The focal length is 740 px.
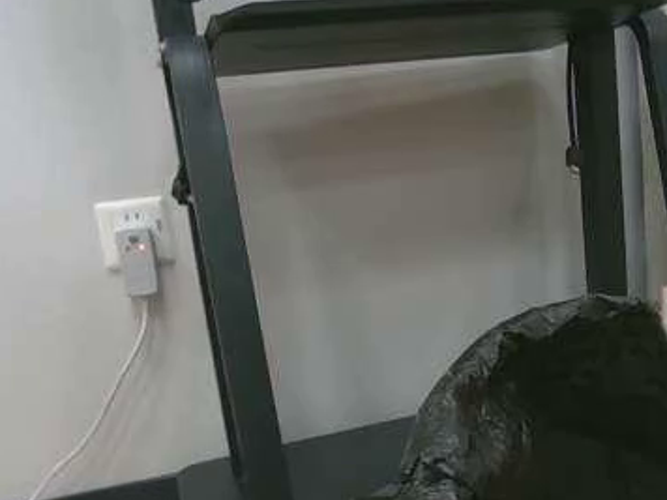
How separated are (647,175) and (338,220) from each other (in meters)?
0.442

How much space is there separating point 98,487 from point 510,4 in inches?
30.91

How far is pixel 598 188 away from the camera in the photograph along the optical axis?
97.9 centimetres

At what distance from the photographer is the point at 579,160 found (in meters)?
0.930

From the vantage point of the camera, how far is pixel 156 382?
992 mm

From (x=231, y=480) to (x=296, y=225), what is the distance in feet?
1.141

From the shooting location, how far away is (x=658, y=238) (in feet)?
3.386

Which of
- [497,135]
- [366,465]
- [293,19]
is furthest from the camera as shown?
[497,135]

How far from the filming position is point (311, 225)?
1.020 metres

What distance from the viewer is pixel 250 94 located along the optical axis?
990 millimetres

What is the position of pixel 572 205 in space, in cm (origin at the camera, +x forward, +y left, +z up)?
(109.9, -35.6, 6.6)

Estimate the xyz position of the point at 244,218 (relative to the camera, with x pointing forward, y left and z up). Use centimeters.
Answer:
(100.0, 11.7, 3.9)

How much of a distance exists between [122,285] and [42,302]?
0.331 ft

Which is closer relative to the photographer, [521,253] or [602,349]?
[602,349]

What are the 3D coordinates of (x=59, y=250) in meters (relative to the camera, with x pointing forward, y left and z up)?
(0.956, 0.346, -0.003)

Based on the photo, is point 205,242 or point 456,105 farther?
point 456,105

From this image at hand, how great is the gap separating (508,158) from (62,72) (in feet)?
1.965

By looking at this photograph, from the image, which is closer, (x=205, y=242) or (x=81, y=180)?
(x=205, y=242)

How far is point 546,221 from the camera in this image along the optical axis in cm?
109.2

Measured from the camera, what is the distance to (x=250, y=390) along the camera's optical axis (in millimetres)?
700

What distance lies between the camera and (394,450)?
923mm

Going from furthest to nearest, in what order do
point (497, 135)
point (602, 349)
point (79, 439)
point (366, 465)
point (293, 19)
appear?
point (497, 135) > point (79, 439) > point (366, 465) > point (293, 19) > point (602, 349)

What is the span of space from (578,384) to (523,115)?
86.5cm
